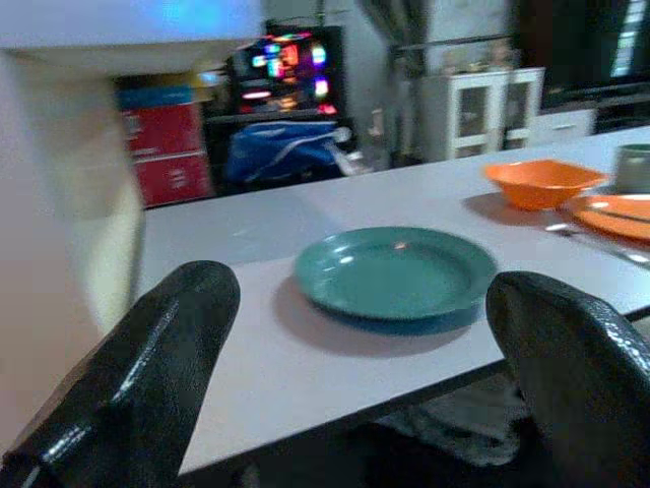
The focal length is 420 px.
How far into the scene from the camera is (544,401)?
80mm

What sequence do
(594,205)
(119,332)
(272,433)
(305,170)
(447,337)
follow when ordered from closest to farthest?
(119,332) < (272,433) < (447,337) < (594,205) < (305,170)

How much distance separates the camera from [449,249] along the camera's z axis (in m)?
0.497

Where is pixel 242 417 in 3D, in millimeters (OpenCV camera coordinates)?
(-67, 131, 313)

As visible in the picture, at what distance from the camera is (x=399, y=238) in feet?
1.743

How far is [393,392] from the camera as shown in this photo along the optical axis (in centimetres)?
32.5

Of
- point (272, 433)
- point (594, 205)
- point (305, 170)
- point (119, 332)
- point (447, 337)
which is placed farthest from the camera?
point (305, 170)

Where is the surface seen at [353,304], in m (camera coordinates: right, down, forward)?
(0.024, 0.062, 0.430)

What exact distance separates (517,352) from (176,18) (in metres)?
0.352

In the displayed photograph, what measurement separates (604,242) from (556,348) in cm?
57.0

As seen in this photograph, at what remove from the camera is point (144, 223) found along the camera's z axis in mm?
786

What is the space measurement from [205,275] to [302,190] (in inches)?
31.41

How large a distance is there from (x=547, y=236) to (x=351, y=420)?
41.5 cm

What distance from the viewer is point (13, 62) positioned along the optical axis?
29.9 cm

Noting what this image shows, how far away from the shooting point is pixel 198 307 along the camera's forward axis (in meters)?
0.080

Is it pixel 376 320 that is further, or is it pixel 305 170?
pixel 305 170

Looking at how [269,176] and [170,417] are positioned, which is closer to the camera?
[170,417]

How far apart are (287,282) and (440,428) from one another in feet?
1.829

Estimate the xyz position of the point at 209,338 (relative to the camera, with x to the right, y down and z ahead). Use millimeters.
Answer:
(-25, 19, 85)

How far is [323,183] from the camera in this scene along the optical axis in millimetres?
909

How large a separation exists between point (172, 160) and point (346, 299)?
0.605 m

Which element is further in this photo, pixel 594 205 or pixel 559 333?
pixel 594 205

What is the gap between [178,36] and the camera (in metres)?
0.333
